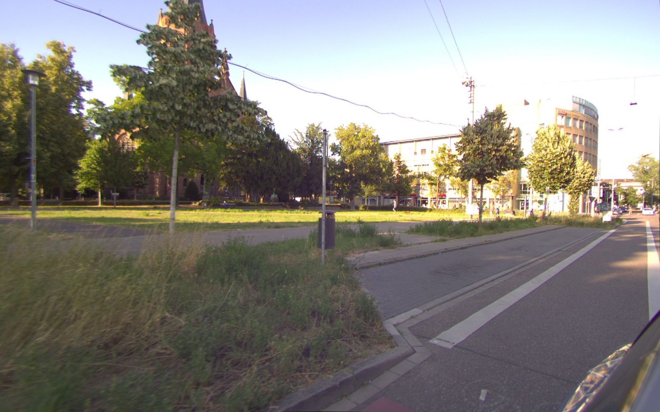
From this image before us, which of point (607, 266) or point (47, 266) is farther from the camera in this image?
point (607, 266)

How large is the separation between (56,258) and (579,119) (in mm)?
96936

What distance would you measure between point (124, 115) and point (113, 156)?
34.9 metres

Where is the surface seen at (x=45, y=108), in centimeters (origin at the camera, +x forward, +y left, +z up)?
(2954, 2426, 779)

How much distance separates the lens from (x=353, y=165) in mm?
59116

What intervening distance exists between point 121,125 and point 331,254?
16.1ft

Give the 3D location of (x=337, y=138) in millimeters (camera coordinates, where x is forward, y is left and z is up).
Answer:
(63361, -2168, 11422)

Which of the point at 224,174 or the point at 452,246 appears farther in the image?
the point at 224,174

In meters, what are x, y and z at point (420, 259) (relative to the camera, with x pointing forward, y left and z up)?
(8.63, -2.41, -1.40)

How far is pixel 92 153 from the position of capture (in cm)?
3386

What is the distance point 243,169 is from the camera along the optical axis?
150 ft

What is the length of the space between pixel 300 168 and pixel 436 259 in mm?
43615

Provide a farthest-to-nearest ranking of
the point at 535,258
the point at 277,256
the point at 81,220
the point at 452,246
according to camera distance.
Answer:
the point at 81,220, the point at 452,246, the point at 535,258, the point at 277,256

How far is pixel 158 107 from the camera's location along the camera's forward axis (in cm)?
556

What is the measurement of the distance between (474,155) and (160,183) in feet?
184

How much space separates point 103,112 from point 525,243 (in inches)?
547

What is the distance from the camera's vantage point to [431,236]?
43.8 feet

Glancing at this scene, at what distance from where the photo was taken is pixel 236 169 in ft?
156

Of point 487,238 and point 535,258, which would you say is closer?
point 535,258

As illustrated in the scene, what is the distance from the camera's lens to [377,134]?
59356 mm

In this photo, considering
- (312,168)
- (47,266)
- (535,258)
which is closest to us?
(47,266)

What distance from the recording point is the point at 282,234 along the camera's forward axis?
12535 mm

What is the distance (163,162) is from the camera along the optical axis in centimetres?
3579
